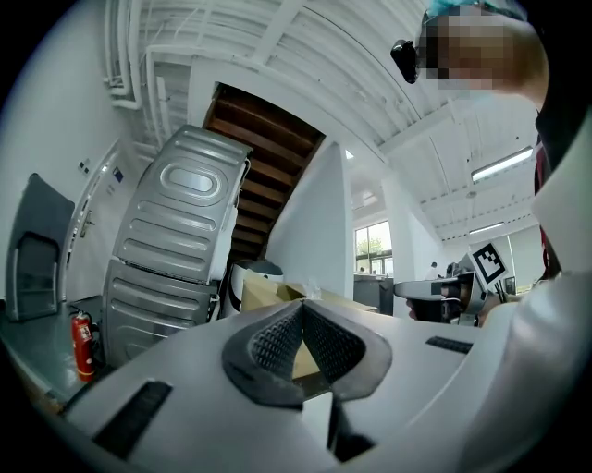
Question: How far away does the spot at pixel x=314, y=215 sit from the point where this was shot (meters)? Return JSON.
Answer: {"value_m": 1.48}

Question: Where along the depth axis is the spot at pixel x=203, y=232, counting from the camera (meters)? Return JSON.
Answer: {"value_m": 0.58}

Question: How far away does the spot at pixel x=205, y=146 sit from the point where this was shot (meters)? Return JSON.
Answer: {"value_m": 0.65}

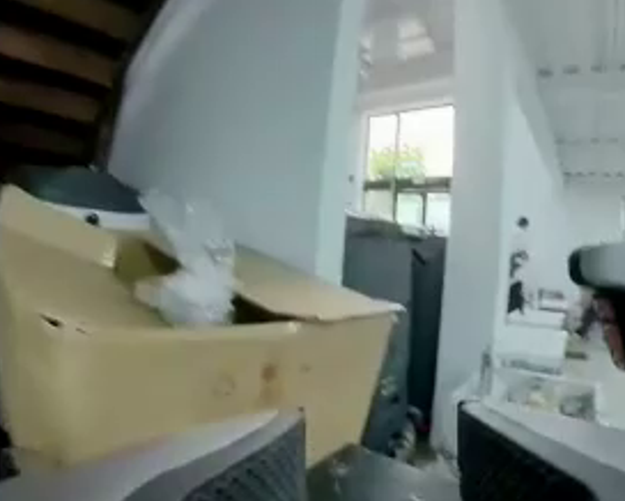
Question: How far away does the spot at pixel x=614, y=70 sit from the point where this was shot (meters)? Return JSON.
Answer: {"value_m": 2.05}

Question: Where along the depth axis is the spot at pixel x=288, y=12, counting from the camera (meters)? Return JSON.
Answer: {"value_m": 0.98}

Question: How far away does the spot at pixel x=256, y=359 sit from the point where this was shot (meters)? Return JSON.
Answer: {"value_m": 0.42}

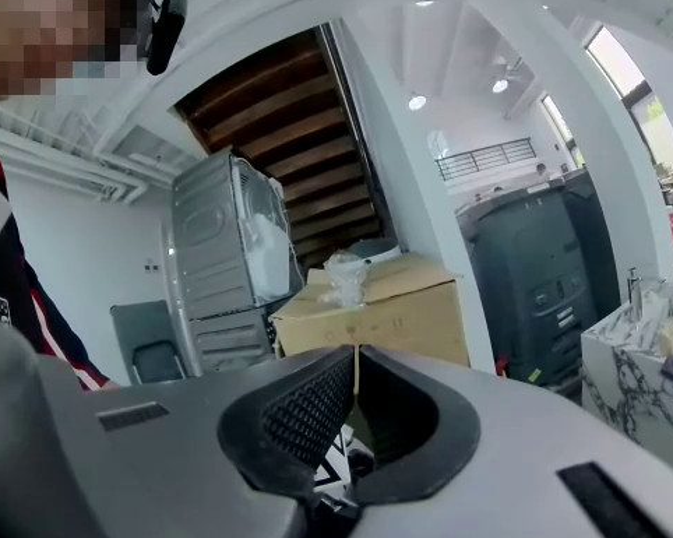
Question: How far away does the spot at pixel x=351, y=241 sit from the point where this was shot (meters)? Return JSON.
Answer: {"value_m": 2.56}

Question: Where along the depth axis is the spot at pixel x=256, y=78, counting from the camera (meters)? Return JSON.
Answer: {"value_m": 1.14}

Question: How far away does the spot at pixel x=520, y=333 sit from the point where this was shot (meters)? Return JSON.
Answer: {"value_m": 0.71}

